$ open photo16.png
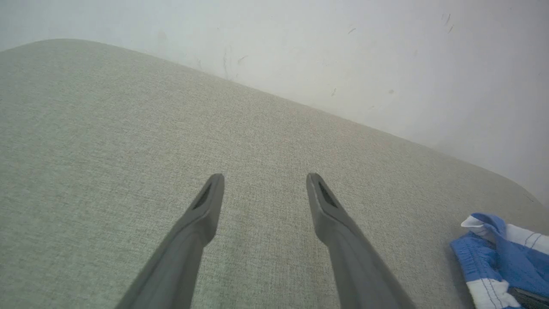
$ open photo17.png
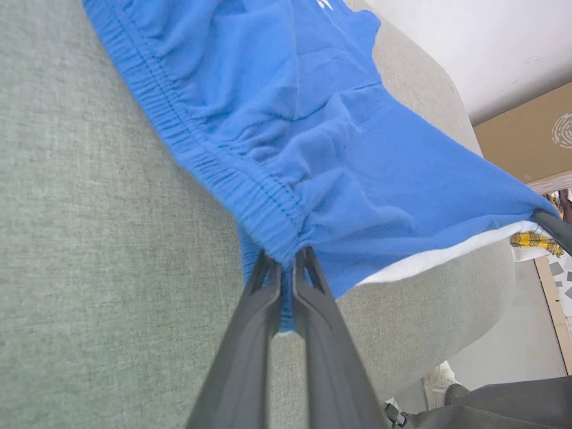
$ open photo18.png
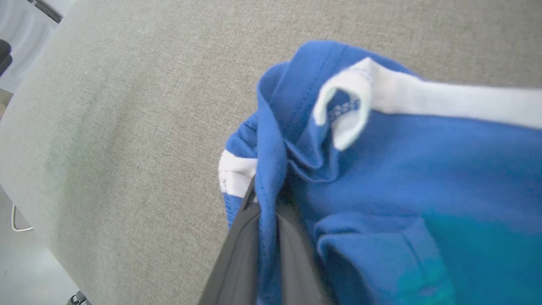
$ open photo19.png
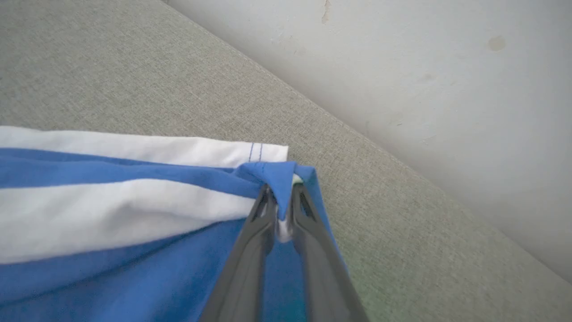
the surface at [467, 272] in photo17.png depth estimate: 0.337 metres
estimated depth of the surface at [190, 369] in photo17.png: 0.132 metres
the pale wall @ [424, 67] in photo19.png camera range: 0.165 metres
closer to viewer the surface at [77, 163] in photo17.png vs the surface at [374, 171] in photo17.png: The surface at [77, 163] in photo17.png
